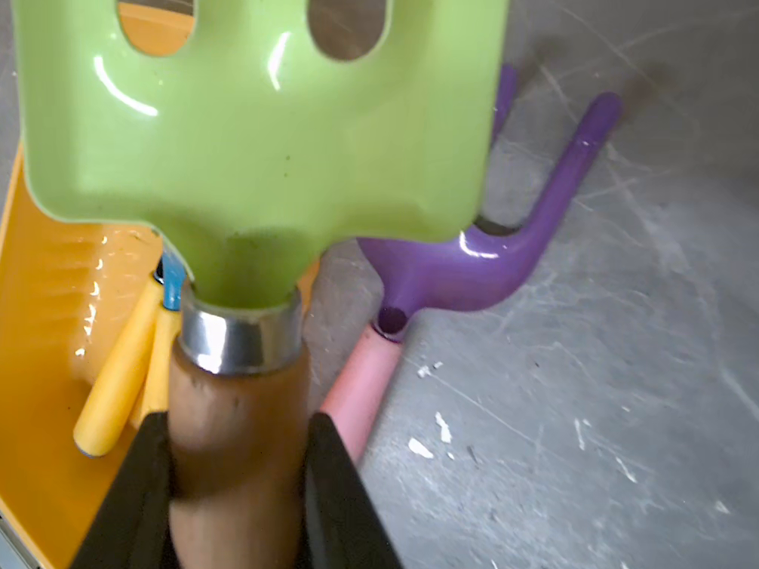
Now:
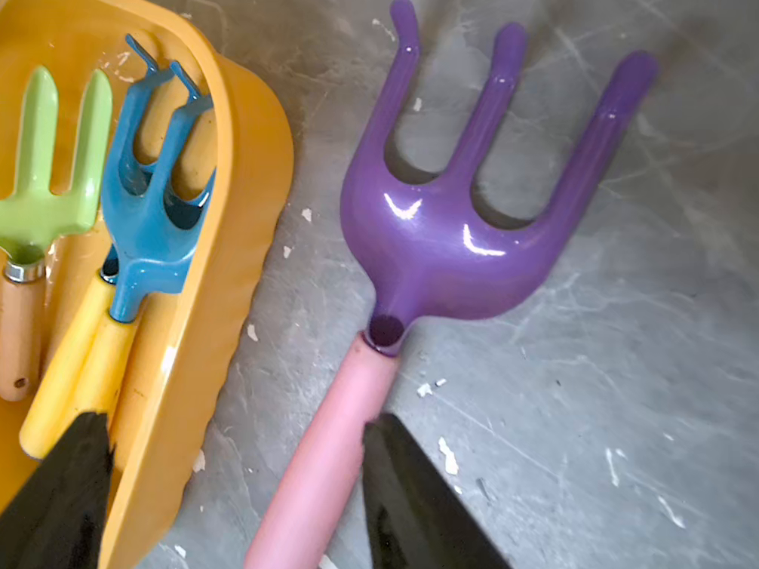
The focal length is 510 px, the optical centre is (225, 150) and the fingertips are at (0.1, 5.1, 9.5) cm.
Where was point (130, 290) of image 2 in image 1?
[174, 288]
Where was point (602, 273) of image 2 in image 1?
[575, 274]
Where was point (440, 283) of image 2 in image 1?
[439, 280]
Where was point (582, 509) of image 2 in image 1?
[554, 469]
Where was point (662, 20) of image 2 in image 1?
[628, 64]
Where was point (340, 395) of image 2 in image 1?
[352, 377]
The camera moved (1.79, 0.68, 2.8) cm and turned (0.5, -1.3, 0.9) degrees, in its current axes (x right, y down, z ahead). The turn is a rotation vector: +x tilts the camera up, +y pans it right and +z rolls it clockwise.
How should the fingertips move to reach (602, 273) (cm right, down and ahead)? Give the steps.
In image 1: (575, 274)
Lens distortion: small
Corrected for the turn = (575, 274) rotated by (-0.5, 1.3, -0.9) degrees = (595, 275)
Parallax in x = 595 − 602 = -7 px, too small to triangulate
Depth ≈ 15.6 cm
Right of the camera ≈ 11.5 cm
Down from the camera ≈ 3.5 cm
From the fingertips = (right, down, depth) − fingertips = (11.5, 3.5, 15.6) − (0.1, 5.1, 9.5) = (11.4, -1.6, 6.1) cm
Between the fingers? no
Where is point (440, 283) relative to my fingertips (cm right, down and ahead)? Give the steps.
In image 1: (439, 280)
Lens distortion: small
Corrected for the turn = (439, 280) rotated by (-0.5, 1.3, -0.9) degrees = (455, 283)
Parallax in x = 455 − 440 = 15 px
Pixels from centre = 455 − 225 = 230 px
Depth = (focal length × move right − pixels from centre × move ahead) / parallax = (510 × 1.79 − 230 × 2.8) / 15 = (912.9 − 644) / 15 = 268.9 / 15 = 17.9 cm
Right of the camera ≈ 7.5 cm
Down from the camera ≈ 4.3 cm
From the fingertips = (right, down, depth) − fingertips = (7.5, 4.3, 17.9) − (0.1, 5.1, 9.5) = (7.4, -0.8, 8.4) cm
Between the fingers? no
